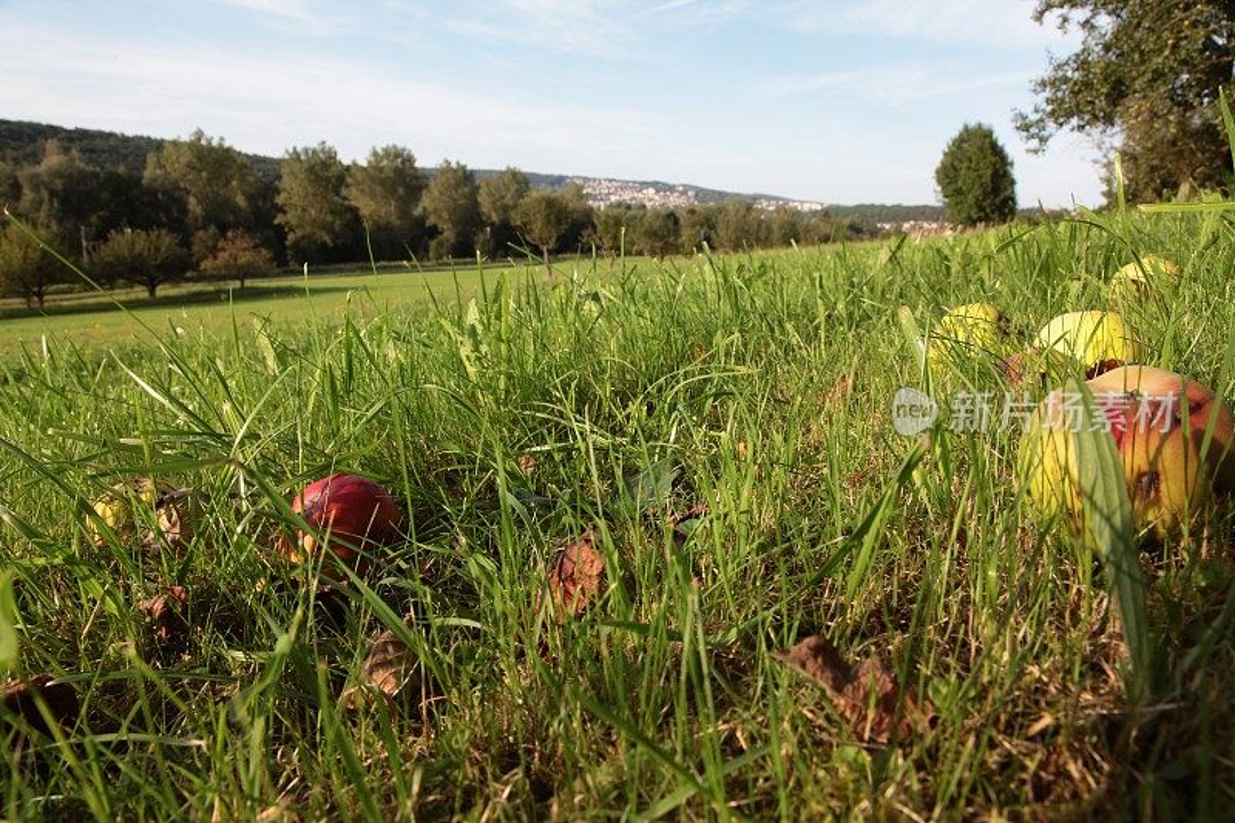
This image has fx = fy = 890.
Query: Quick check: width of the red apple at (345, 516), in centimeters?
Result: Approximately 6.3 cm.
Query: How much length does the yellow-green apple at (1092, 340) have, in centimeters?
Result: Approximately 8.1 cm.
Query: Camera distance of the yellow-green apple at (1092, 340), in centimeters?
Result: Approximately 66.6 cm.
Query: How far is the yellow-green apple at (1092, 340) from the dry brown leaf at (859, 690), in centimeters?
Result: Approximately 40.5 cm.
